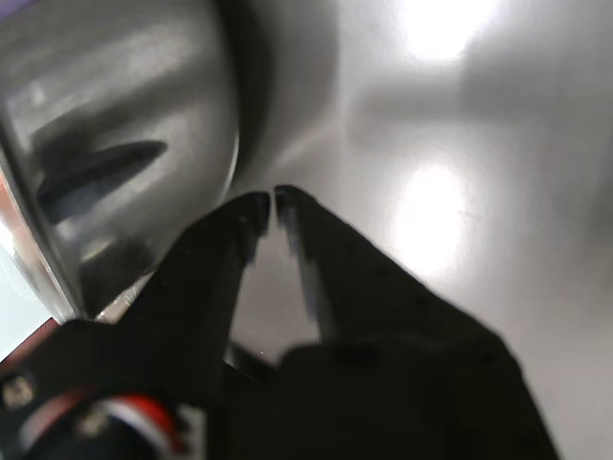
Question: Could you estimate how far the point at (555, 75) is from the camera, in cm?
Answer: 9 centimetres

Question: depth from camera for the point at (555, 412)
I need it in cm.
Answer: 15 centimetres

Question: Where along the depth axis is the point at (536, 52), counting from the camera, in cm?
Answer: 9 centimetres

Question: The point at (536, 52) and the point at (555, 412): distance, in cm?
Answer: 16 centimetres

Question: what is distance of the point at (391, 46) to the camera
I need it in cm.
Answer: 12 centimetres

